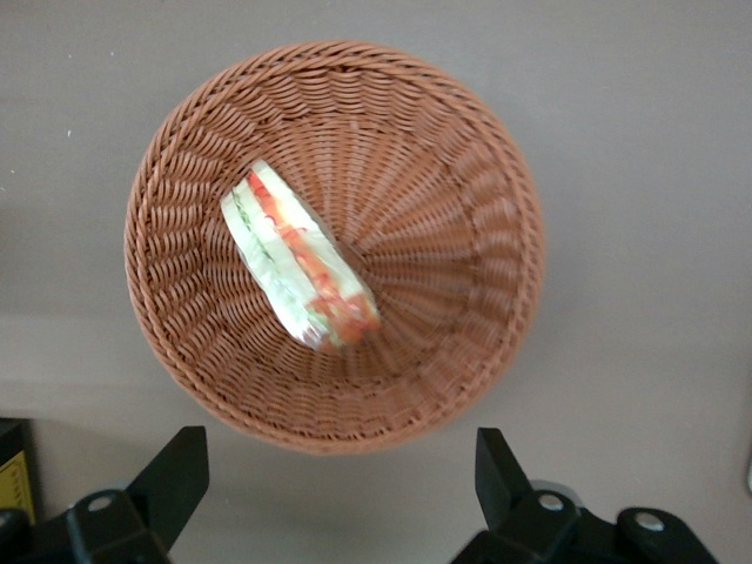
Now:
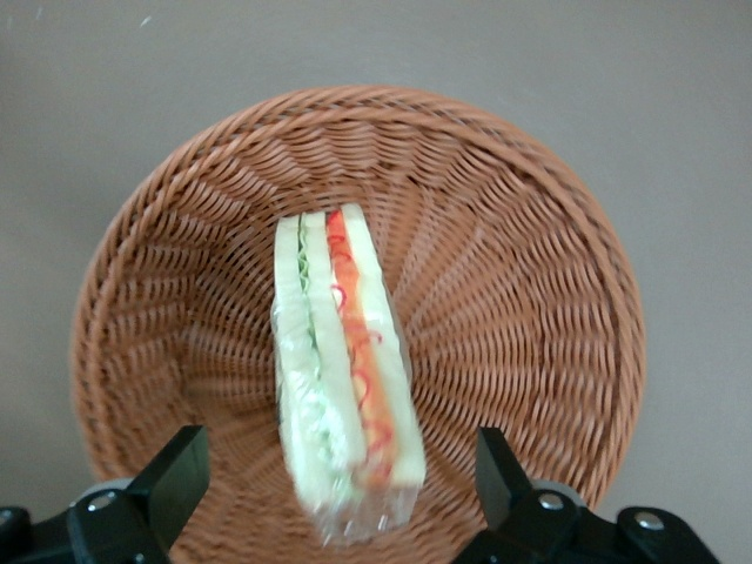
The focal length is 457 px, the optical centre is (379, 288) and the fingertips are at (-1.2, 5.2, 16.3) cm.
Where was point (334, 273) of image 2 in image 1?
[262, 209]
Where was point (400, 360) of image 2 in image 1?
[320, 234]
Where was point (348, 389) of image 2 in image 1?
[295, 267]
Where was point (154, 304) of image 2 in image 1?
[185, 300]
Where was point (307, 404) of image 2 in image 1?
[275, 287]
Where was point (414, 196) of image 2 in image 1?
[296, 130]
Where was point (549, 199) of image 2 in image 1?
[369, 72]
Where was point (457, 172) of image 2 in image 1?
[309, 94]
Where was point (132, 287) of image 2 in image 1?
[162, 295]
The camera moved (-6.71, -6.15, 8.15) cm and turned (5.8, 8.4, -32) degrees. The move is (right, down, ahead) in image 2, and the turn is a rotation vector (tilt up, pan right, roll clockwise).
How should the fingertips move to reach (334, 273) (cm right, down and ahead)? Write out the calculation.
In image 1: (262, 209)
Lens distortion: small
With the camera's turn undone = (262, 209) rotated by (-5.8, -8.4, 32) degrees = (243, 182)
Shift in x = 243 - 334 = -91 px
Pixels from centre = 243 - 379 = -136 px
Depth = (focal length · move right - pixels from centre · move ahead) / shift = (457 · (-6.71) - (-136) · 8.15) / (-91) = (-3066.47 - (-1108.4)) / (-91) = -1958.07 / (-91) = 21.5 cm
Right of the camera = (x - centre x) · depth / focal length = (334 - 379) · 21.5 / 457 = -2.1 cm
Down from the camera = (y - centre y) · depth / focal length = (273 - 288) · 21.5 / 457 = -0.7 cm
From the fingertips = (right, down, depth) - fingertips = (-2.1, -0.7, 21.5) - (-1.2, 5.2, 16.3) = (-0.9, -5.9, 5.2) cm
If I closed now, would that point be between the fingertips? no
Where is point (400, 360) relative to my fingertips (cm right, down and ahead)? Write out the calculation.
In image 1: (320, 234)
Lens distortion: small
With the camera's turn undone = (320, 234) rotated by (-5.8, -8.4, 32) degrees = (280, 236)
Shift in y = 236 - 360 = -124 px
Pixels from centre = 236 - 288 = -52 px
Depth = (focal length · move down - pixels from centre · move ahead) / shift = (457 · (-6.15) - (-52) · 8.15) / (-124) = (-2810.55 - (-423.8)) / (-124) = -2386.75 / (-124) = 19.2 cm
Right of the camera = (x - centre x) · depth / focal length = (400 - 379) · 19.2 / 457 = 0.9 cm
Down from the camera = (y - centre y) · depth / focal length = (360 - 288) · 19.2 / 457 = 3.0 cm
From the fingertips = (right, down, depth) - fingertips = (0.9, 3.0, 19.2) - (-1.2, 5.2, 16.3) = (2.1, -2.2, 2.9) cm
If I closed now, would that point be between the fingertips? no
